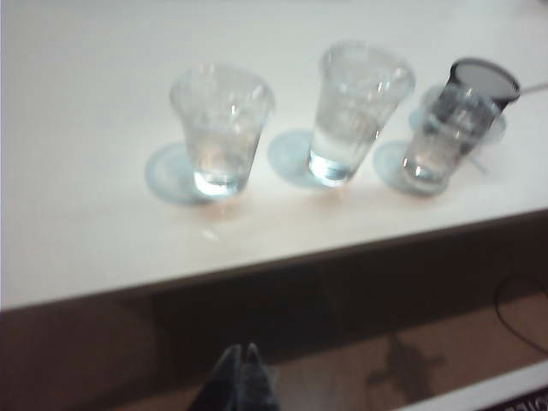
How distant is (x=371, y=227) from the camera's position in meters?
0.451

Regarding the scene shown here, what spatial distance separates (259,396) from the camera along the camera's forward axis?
3.07 inches

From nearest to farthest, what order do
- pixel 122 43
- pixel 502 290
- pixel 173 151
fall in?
pixel 173 151 → pixel 122 43 → pixel 502 290

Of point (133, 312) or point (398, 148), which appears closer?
point (398, 148)

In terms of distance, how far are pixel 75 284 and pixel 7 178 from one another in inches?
6.08

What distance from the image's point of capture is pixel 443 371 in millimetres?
1112

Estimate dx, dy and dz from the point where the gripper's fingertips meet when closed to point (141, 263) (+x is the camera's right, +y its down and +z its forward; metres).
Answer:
(-0.127, 0.018, 0.286)

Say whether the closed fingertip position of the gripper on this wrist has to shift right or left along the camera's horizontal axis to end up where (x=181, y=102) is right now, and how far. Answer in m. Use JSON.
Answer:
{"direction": "left", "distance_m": 0.079}

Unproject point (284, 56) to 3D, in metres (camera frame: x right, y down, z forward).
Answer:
(0.006, -0.243, 0.634)

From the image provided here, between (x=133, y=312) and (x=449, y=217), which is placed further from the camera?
(x=133, y=312)

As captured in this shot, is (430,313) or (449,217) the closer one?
(449,217)

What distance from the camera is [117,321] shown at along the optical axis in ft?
3.489

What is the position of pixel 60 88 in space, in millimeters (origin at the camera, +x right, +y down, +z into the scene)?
(-288, -154, 509)

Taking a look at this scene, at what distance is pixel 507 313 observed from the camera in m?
1.260

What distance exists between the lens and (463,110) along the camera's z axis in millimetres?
437

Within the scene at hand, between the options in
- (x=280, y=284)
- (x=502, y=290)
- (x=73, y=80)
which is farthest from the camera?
(x=502, y=290)

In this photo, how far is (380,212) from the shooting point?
466 mm

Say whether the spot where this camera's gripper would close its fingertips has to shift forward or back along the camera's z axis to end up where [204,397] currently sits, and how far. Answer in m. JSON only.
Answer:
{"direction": "back", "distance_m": 0.018}

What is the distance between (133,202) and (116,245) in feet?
0.177

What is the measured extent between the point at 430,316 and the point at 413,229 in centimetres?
86.8

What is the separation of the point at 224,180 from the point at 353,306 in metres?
0.885

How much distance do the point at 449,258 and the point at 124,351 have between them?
3.495 ft

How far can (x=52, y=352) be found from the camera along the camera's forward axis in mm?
1000

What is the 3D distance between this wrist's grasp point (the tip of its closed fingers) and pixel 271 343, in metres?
1.044

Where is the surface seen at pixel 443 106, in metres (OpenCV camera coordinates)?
(0.181, -0.112, 0.437)

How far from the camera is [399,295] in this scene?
4.045 ft

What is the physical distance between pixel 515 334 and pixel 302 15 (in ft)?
3.734
